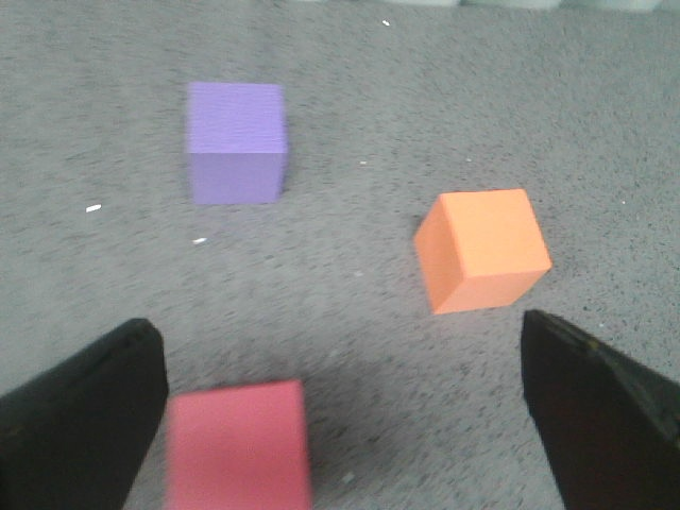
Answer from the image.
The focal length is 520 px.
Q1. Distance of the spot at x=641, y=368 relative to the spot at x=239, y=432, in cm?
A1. 20.5 cm.

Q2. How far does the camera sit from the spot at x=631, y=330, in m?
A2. 0.380 m.

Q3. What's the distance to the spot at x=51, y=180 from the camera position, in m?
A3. 0.359 m.

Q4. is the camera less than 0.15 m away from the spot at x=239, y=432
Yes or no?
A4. No.

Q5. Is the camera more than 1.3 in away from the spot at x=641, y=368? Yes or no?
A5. Yes.

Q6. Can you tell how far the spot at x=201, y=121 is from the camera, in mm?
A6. 332 mm.

